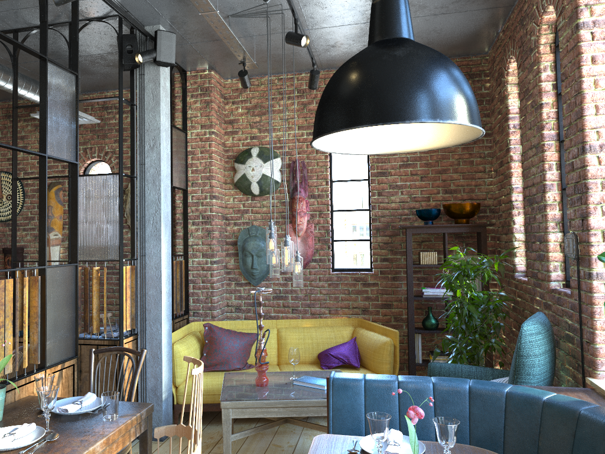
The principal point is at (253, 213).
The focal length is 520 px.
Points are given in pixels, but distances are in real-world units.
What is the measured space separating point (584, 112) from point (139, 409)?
2745 millimetres

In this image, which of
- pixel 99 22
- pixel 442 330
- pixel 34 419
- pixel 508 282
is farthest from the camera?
pixel 442 330

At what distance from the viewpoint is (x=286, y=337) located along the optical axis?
501 centimetres

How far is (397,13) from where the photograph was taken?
5.26 feet

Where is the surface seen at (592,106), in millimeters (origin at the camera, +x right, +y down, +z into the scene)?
(1766, -556, 2708)

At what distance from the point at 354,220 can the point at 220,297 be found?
159 centimetres

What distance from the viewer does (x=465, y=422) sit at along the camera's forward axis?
8.34 ft

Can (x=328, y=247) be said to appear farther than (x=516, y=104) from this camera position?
Yes

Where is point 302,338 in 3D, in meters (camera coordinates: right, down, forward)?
(0.48, 1.20, 5.00)

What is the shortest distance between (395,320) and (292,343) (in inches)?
41.7

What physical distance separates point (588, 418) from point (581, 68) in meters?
1.75

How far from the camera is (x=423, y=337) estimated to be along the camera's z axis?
5.07 metres

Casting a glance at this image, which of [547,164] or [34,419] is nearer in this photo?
[34,419]

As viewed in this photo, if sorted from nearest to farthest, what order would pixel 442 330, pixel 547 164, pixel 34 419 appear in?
pixel 34 419, pixel 547 164, pixel 442 330

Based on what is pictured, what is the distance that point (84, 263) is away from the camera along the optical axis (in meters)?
5.99

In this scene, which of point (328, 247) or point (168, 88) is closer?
point (168, 88)

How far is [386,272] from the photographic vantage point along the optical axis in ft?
17.0

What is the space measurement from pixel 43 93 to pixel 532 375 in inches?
125

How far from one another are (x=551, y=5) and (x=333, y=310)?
10.6 ft

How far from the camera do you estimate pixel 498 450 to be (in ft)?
8.00

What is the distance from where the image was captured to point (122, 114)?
4.03 m

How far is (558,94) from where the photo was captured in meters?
3.40

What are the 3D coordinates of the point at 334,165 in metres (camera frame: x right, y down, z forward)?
(0.86, -0.50, 5.48)
